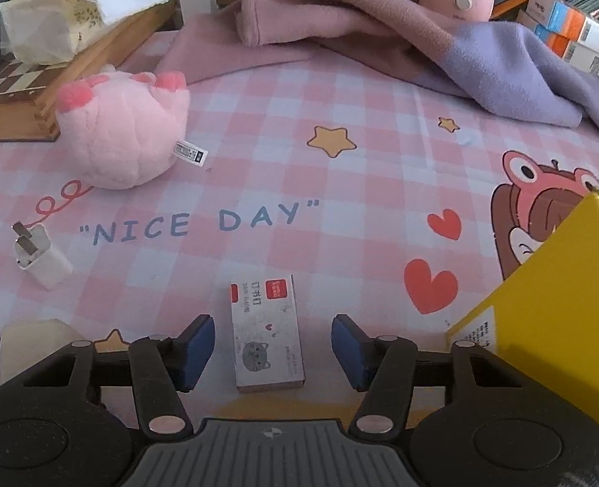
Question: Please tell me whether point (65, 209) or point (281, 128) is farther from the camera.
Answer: Point (281, 128).

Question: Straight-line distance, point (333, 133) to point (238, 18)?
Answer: 6.4in.

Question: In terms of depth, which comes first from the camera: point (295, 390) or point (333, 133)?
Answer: Point (295, 390).

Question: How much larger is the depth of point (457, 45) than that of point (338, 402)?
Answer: 3.4in.

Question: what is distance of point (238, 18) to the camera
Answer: 11.4in.

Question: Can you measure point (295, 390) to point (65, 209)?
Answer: 7.7in.

